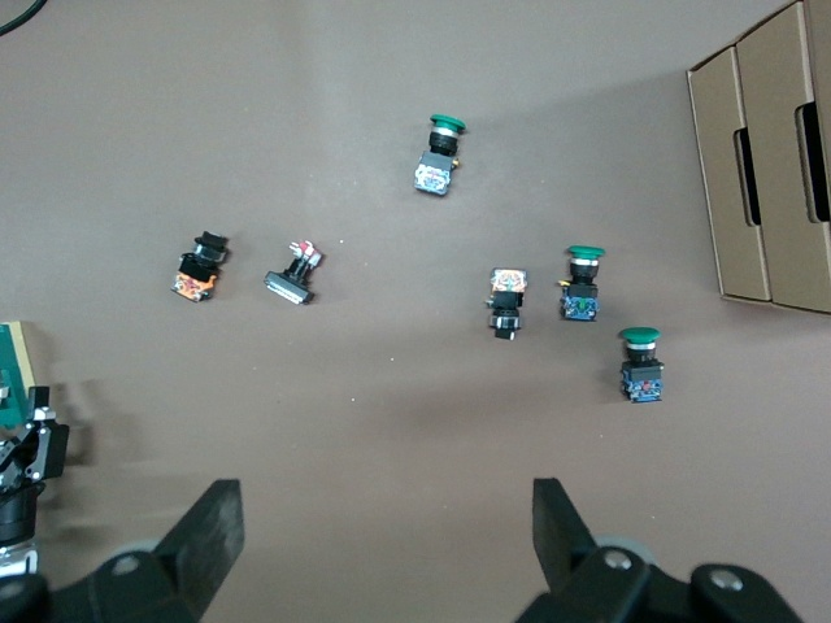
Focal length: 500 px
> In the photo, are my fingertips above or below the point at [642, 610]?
above
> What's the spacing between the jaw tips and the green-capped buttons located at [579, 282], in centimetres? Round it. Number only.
43
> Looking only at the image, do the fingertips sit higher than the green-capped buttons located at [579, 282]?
no
